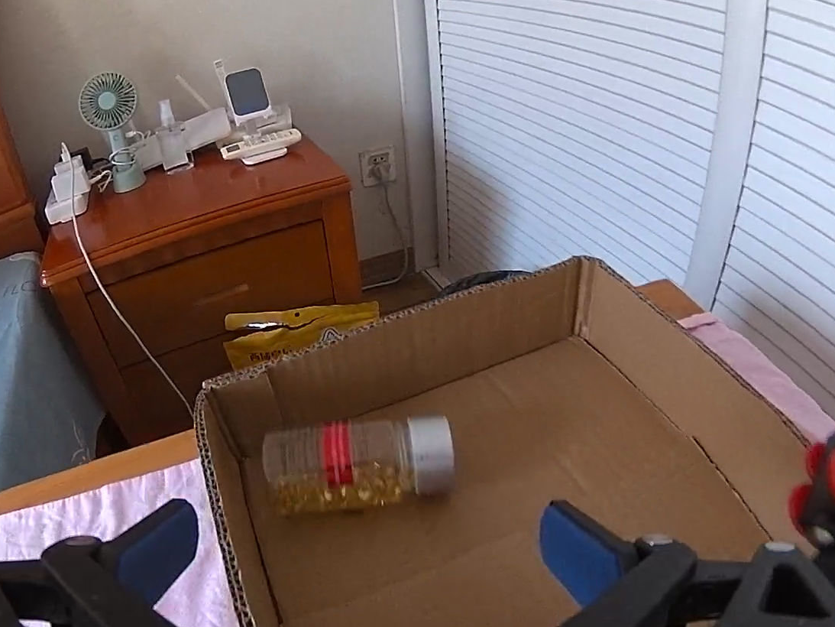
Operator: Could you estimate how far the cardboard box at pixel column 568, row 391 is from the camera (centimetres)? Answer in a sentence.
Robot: From the lens, the cardboard box at pixel column 568, row 391 is about 33.8 centimetres away.
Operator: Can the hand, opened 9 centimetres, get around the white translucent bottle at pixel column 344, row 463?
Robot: yes
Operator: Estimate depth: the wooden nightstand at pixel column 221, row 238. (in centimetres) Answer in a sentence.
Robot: Looking through the camera, the wooden nightstand at pixel column 221, row 238 is about 78.7 centimetres away.
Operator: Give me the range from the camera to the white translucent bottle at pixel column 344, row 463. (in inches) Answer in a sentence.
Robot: Relative to the camera, the white translucent bottle at pixel column 344, row 463 sits at a depth of 10.5 inches.
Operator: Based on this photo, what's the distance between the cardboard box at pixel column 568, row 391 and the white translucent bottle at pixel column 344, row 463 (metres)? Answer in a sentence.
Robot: The distance separating the cardboard box at pixel column 568, row 391 and the white translucent bottle at pixel column 344, row 463 is roughly 0.156 metres.
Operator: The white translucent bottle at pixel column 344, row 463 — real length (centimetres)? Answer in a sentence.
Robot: The longest visible dimension of the white translucent bottle at pixel column 344, row 463 is 8.9 centimetres.
